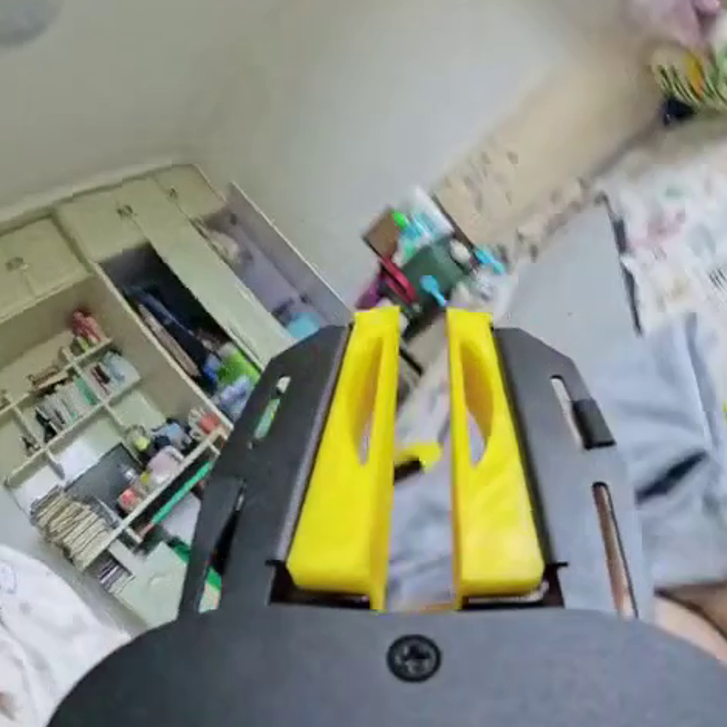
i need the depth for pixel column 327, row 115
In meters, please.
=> 3.11
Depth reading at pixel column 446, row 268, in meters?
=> 3.20
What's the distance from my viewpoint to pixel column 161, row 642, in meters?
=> 0.05
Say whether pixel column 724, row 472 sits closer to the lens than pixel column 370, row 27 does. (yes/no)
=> Yes.
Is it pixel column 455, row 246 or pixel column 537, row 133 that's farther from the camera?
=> pixel column 455, row 246
